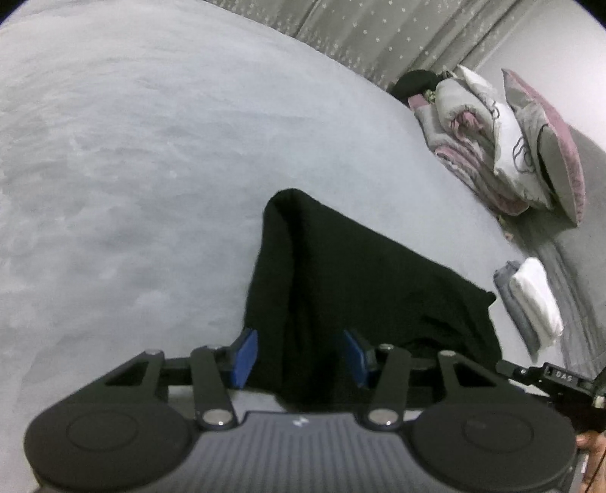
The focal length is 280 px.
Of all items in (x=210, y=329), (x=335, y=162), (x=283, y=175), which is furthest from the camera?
(x=335, y=162)

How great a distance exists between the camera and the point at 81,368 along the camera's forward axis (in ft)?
0.36

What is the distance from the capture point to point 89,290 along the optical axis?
0.13 metres

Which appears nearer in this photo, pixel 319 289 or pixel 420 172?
pixel 319 289

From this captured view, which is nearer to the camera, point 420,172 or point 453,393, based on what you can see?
point 453,393

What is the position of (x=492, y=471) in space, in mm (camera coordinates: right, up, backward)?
(38, -40, -35)

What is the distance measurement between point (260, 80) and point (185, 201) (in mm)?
374

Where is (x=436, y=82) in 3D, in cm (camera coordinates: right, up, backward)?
(88.1, 119.4, -139.3)

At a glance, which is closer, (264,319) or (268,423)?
(268,423)

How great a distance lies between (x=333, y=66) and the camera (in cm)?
91.5

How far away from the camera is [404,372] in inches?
3.22

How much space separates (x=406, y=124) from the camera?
897 mm

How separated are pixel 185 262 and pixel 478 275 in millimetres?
483

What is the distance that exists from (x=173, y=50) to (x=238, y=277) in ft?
1.56

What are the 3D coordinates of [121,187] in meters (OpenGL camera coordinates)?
(-0.137, 0.061, -0.182)

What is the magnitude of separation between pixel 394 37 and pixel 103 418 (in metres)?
2.70

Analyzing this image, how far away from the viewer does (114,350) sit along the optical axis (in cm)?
12.6

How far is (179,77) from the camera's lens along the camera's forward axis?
1.042ft

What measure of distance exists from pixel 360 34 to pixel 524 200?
200.3 cm

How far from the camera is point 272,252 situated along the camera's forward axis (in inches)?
8.41

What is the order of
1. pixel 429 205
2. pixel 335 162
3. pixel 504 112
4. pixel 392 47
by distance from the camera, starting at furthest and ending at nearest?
pixel 392 47 > pixel 504 112 > pixel 429 205 > pixel 335 162

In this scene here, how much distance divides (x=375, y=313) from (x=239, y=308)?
0.10 meters

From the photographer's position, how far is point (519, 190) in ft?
2.40
